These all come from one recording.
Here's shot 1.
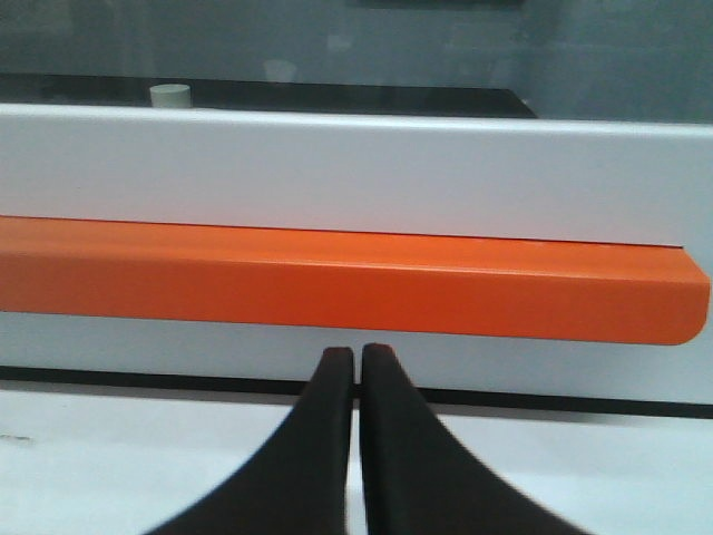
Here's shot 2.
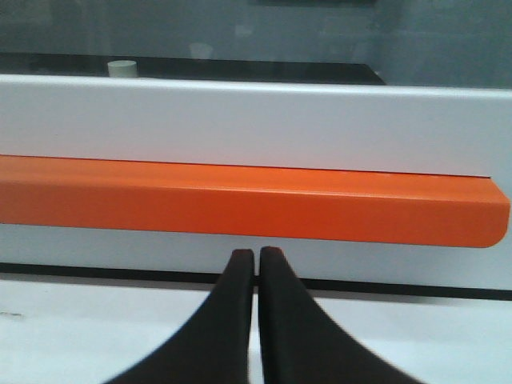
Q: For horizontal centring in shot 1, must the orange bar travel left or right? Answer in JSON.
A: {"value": "left"}
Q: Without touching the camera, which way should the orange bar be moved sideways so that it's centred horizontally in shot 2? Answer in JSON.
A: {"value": "left"}
